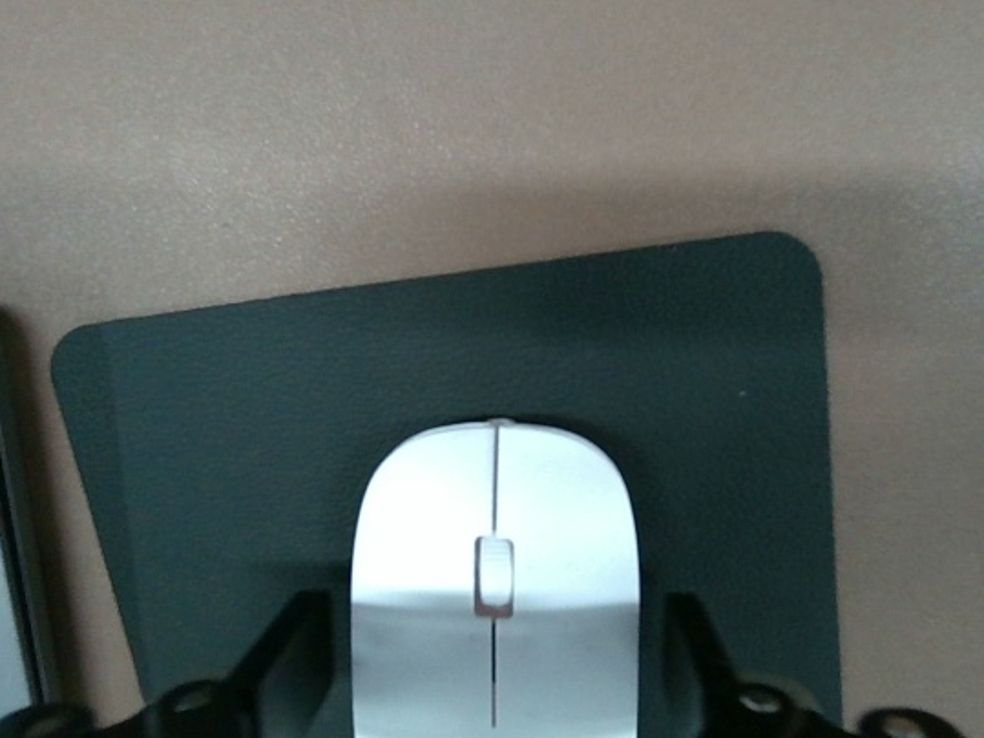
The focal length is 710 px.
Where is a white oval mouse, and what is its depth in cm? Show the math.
Position in the image: (495, 569)
Edges: (351, 613), (638, 613)
Span in the image = 638 − 351 = 287 px
Physical span ≈ 5.6 cm
Distance = focal length × physical span / span in the image = 710 × 5.6 / 287 = 13.9 cm
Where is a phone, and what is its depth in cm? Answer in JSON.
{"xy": [0, 647], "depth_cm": 15.0}
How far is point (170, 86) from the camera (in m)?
0.138
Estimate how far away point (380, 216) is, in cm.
14.3
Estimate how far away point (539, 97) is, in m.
0.139
